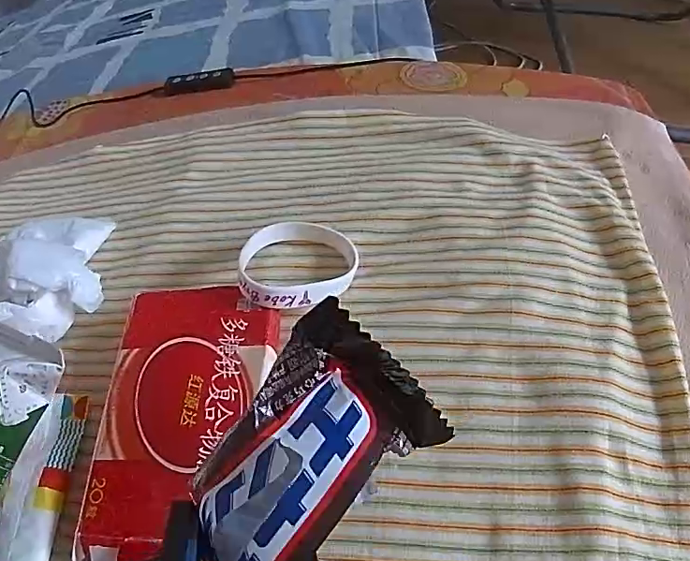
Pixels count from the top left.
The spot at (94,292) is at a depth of 29.9 cm.
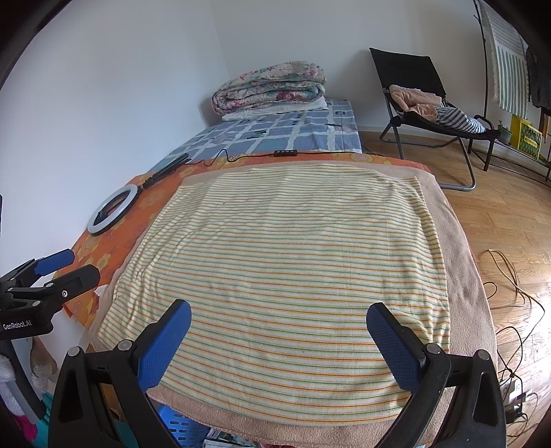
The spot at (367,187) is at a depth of 39.2 cm.
